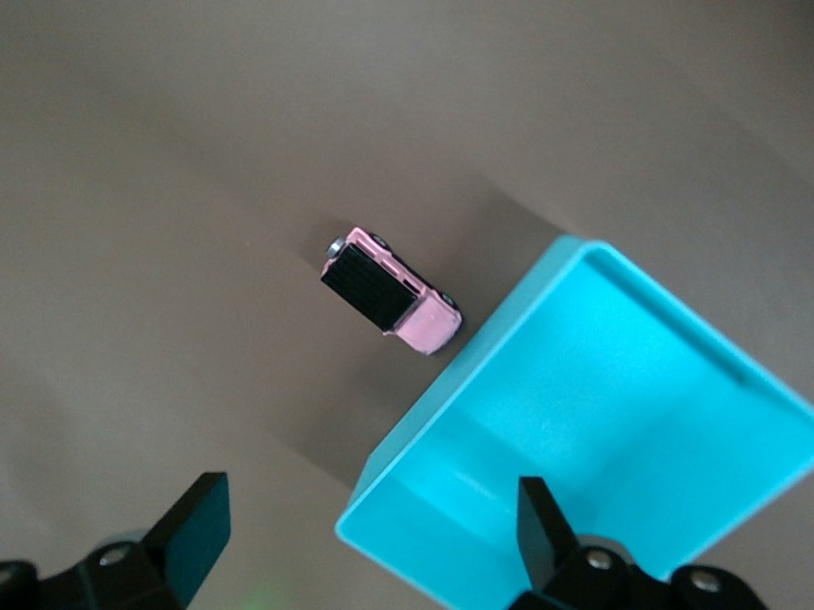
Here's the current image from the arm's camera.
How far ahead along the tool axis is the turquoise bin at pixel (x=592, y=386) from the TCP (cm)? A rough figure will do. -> 29 cm or so.
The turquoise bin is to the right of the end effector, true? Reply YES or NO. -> YES.
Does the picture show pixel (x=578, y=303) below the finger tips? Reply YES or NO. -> NO.
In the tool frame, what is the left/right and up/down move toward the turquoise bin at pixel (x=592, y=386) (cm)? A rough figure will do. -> Move 18 cm right and 5 cm down.
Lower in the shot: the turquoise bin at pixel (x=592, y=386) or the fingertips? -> In the shot, the fingertips appear lower than the turquoise bin at pixel (x=592, y=386).
